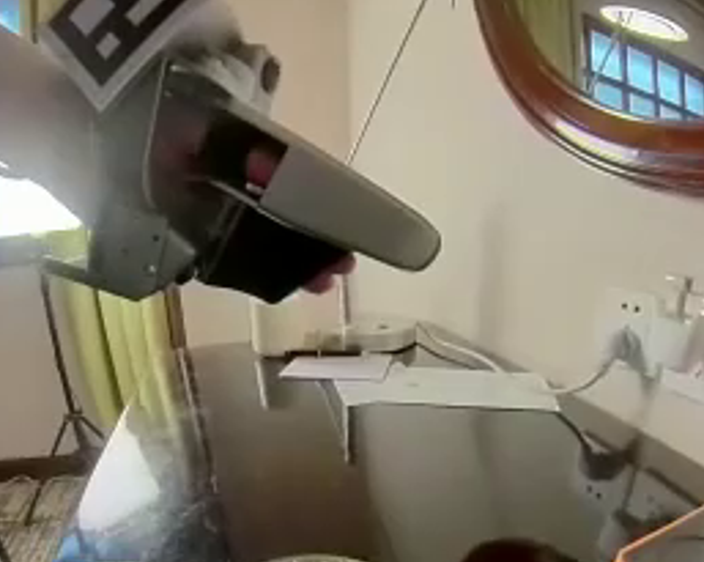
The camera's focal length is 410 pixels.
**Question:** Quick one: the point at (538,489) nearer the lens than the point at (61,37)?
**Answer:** no

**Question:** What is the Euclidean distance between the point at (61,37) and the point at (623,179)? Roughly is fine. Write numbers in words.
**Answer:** forty-eight centimetres

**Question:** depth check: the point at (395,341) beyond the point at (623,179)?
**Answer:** yes

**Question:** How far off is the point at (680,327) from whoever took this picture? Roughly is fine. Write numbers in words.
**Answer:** thirty centimetres

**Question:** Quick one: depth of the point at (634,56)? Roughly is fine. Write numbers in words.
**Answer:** thirty-nine centimetres

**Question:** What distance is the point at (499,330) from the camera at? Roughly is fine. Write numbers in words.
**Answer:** sixty-six centimetres

